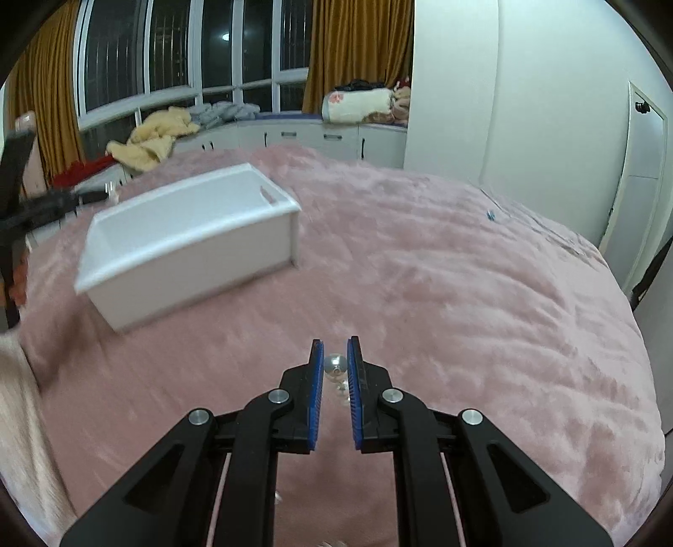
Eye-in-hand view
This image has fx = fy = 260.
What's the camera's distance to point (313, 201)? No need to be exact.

51 centimeters

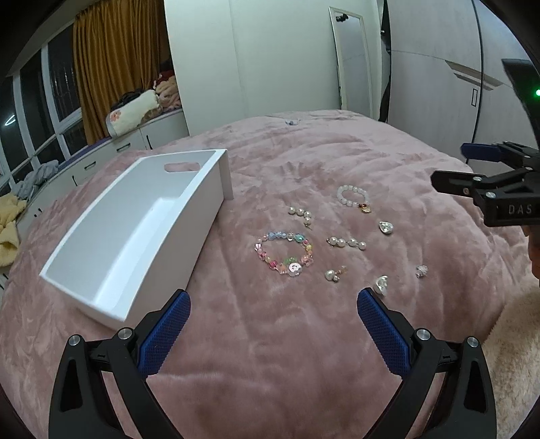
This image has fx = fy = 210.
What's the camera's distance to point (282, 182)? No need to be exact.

41 centimeters

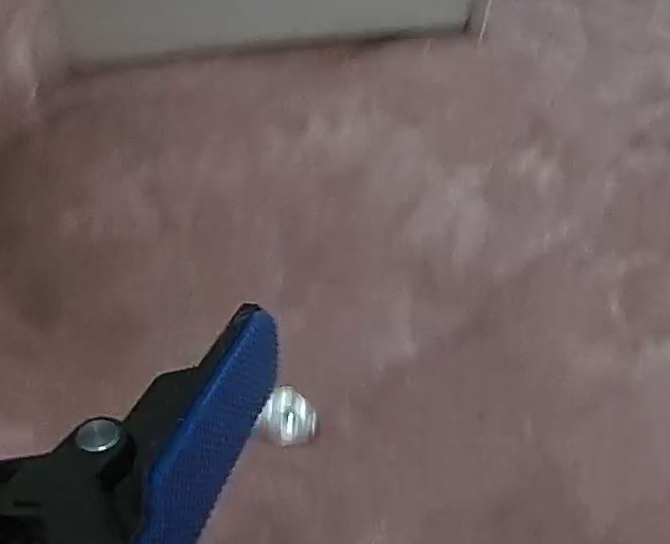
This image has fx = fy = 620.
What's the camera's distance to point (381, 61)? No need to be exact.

39 centimeters

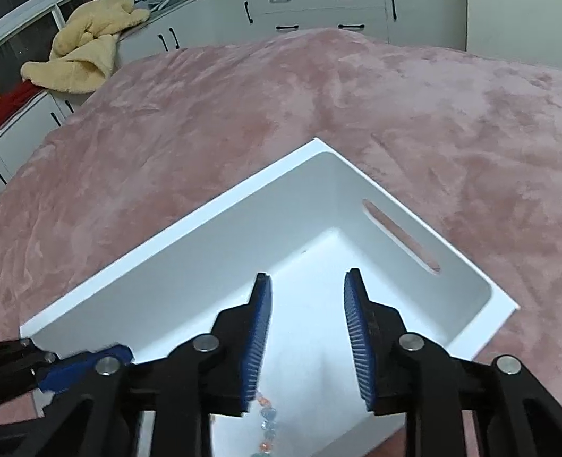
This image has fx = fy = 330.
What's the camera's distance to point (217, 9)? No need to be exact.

155 centimeters

